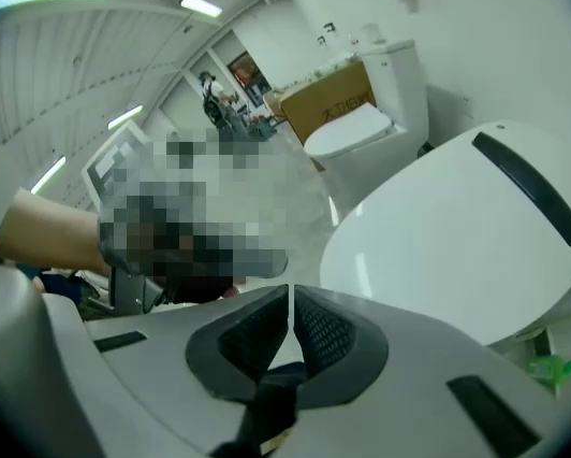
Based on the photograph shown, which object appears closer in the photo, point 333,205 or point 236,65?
point 333,205

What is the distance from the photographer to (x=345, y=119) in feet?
2.34

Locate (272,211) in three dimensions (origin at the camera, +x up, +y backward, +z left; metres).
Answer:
(0.151, -1.378, 0.116)

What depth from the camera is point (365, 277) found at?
270mm

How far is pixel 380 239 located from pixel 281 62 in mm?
4445

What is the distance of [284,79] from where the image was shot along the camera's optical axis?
9.499 ft

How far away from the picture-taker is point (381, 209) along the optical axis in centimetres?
30.5

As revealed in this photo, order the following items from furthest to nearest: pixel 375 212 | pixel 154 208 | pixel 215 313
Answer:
pixel 375 212
pixel 154 208
pixel 215 313

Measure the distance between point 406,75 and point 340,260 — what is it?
63.3 centimetres

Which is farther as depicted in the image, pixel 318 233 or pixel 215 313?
pixel 318 233

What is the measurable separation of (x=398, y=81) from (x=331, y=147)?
1.233 feet

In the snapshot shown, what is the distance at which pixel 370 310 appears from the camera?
0.07 metres

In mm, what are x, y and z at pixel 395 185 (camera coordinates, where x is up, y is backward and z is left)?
(91, -304, -243)

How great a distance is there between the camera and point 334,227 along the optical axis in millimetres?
917

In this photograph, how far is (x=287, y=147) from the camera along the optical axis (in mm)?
2038

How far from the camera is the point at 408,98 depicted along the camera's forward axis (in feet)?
1.22

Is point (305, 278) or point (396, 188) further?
point (305, 278)

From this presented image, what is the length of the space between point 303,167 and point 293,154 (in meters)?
0.42

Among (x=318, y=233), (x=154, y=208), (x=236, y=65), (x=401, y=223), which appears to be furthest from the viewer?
(x=236, y=65)

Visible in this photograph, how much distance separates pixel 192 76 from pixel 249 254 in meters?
5.42

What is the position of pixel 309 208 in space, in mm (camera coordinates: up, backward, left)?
(148, -1136, -172)

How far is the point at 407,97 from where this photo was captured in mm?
369

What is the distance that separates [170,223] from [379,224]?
1.088 ft
